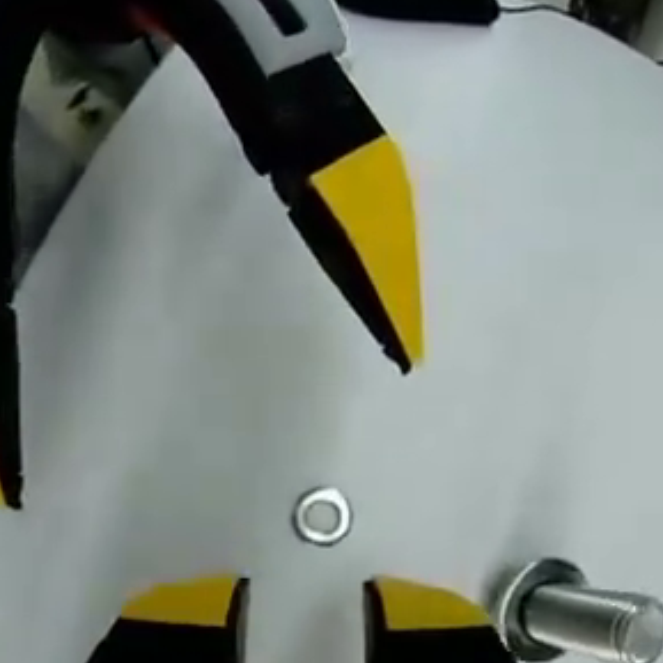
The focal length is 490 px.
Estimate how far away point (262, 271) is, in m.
0.184
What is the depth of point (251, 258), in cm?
18.5
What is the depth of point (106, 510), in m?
0.155
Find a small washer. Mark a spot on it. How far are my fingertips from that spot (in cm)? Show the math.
Where the fingertips would meet: at (299, 590), depth: about 12.5 cm
Small washer: at (322, 512), depth: about 15.7 cm
Forward = object depth - fingertip depth = 15.7 - 12.5 = 3.2 cm
Right of the fingertips: about 0.8 cm
Down from the fingertips: about -1.3 cm
Distance = sqrt(forward^2 + right^2 + down^2) = sqrt(3.2^2 + 0.8^2 + (-1.3)^2) = 3.5 cm
